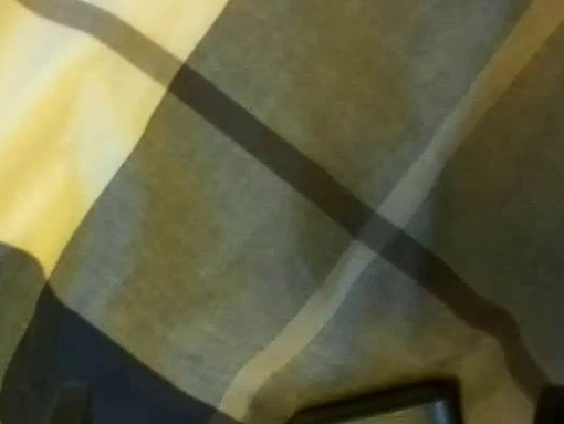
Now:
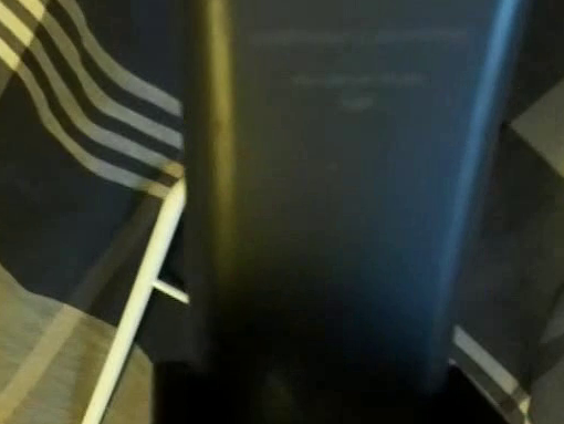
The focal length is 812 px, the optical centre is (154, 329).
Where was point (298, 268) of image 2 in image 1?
out of view
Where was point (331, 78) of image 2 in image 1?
moved
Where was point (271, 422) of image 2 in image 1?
moved
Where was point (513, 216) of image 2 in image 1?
out of view
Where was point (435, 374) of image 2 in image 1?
moved
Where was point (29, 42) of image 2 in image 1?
out of view
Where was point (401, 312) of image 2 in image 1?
out of view
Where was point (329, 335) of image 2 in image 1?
out of view
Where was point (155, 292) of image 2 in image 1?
out of view
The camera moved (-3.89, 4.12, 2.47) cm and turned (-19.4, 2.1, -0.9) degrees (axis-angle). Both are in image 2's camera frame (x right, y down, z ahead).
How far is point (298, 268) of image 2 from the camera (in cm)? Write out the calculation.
Same point in image 1: out of view, so can't triangulate
Estimated depth ~ 13.2 cm
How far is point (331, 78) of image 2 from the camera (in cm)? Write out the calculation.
Same point in image 1: it moved, so can't triangulate
Estimated depth ~ 11.4 cm
